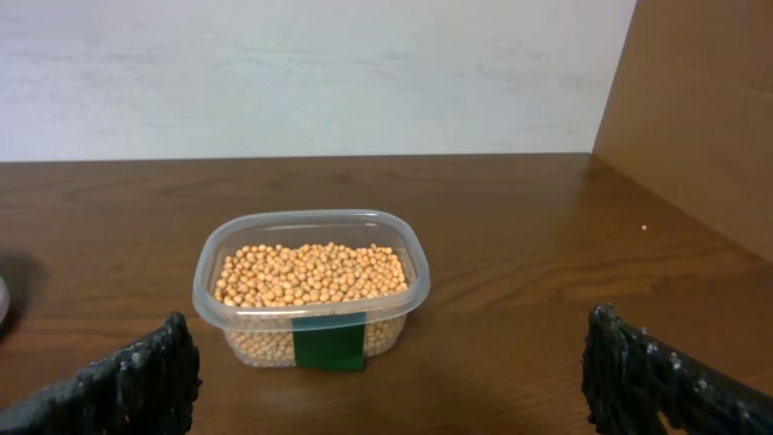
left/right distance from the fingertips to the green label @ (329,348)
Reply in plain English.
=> It comes to 37 millimetres to the left.
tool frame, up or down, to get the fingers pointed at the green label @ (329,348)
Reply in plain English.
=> Shift down.
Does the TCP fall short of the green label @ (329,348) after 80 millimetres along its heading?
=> Yes.
